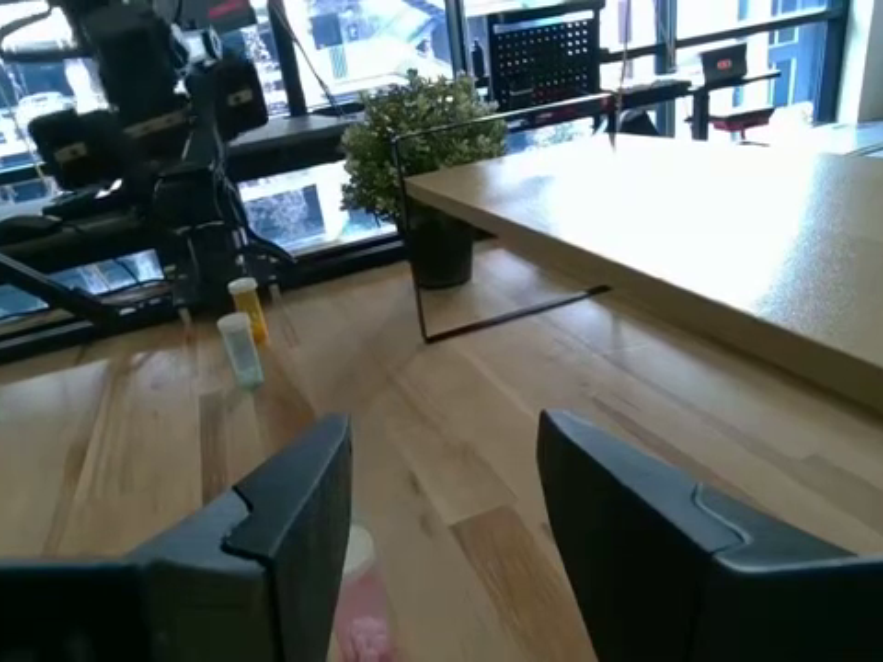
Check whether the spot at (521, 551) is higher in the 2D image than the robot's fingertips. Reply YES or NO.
NO.
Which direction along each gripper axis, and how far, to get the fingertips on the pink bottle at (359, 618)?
Left: 29 millimetres; down: 172 millimetres; forward: 121 millimetres.
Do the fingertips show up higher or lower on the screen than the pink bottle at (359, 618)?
Higher.
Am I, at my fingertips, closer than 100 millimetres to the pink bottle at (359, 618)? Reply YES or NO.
NO.
